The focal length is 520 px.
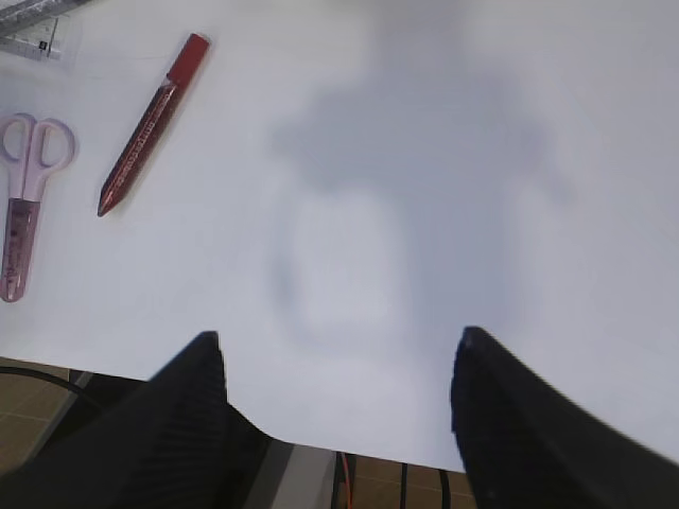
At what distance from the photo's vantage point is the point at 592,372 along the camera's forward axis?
324mm

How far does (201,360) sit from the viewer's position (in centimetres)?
10.1

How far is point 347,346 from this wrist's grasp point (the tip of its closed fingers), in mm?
219

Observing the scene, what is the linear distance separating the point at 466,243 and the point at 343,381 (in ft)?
0.388

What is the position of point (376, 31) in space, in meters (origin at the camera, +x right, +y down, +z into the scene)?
(0.021, -0.127, 0.326)

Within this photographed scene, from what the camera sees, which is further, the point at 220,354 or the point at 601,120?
the point at 601,120

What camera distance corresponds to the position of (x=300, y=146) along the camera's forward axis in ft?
1.091

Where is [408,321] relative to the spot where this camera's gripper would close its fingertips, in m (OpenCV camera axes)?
(0.044, 0.030, 0.210)

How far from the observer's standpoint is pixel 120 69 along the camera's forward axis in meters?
0.339

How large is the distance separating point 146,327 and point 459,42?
27.0cm

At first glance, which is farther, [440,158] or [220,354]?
[440,158]

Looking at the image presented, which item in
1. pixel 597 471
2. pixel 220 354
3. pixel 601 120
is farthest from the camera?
pixel 601 120

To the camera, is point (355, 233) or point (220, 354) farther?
point (355, 233)

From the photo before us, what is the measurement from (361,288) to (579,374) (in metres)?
0.145

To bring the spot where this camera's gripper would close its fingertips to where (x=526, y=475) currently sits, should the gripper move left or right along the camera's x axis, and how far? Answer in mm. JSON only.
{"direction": "right", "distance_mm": 29}

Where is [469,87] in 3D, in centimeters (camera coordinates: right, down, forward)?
(7.9, -9.1, 32.4)

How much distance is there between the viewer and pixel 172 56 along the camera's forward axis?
33.6cm

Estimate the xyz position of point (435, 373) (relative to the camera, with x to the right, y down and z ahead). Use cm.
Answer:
(5.9, 8.8, 33.1)

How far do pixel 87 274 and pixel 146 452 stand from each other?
30.5 cm

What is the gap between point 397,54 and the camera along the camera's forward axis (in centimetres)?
32.6

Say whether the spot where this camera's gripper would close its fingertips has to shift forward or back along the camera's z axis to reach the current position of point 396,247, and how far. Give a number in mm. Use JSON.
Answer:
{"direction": "forward", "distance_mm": 209}

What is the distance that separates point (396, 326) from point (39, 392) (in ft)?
3.633

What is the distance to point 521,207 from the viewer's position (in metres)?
0.324

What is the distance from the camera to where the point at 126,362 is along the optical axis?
1.135 ft

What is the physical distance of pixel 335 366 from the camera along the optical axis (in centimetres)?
33.6

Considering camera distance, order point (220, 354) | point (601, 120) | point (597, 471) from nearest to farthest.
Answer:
point (597, 471) → point (220, 354) → point (601, 120)

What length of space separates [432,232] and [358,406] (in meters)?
0.121
